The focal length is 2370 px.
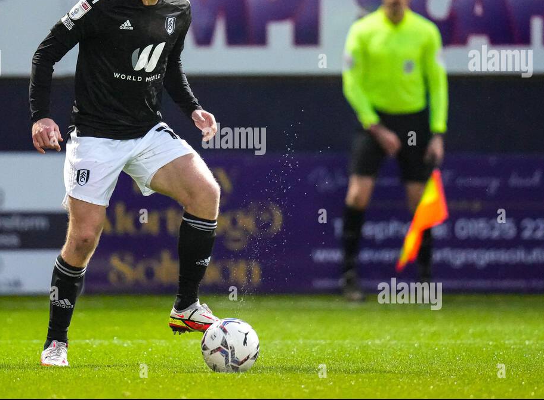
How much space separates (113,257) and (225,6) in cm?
266

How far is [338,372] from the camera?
10.6 metres

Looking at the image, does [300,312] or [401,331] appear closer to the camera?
[401,331]

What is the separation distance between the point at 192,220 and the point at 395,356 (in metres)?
1.52

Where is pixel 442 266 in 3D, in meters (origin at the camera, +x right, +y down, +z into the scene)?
(1.50, 0.58, 20.82)

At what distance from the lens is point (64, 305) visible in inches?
421

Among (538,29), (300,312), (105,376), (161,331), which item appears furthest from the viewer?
(538,29)

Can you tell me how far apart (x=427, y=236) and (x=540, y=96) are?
2.97 meters

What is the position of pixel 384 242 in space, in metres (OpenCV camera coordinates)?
(0.98, 0.37, 20.79)

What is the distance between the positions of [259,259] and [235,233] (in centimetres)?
39

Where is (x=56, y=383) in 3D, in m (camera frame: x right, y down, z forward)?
(-0.87, 0.74, 9.59)

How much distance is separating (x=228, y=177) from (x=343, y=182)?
100 centimetres

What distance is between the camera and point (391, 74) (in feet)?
65.5

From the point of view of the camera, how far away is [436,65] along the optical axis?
2006cm

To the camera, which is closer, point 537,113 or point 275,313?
point 275,313

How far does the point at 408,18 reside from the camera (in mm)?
20299

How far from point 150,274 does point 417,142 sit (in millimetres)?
2663

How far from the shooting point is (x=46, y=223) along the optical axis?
2063 centimetres

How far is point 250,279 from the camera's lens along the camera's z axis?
20511mm

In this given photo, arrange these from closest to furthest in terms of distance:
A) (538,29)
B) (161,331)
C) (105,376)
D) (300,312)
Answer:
(105,376), (161,331), (300,312), (538,29)

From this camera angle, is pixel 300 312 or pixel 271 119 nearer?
pixel 300 312

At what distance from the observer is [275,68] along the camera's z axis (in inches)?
861

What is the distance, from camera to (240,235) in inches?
803
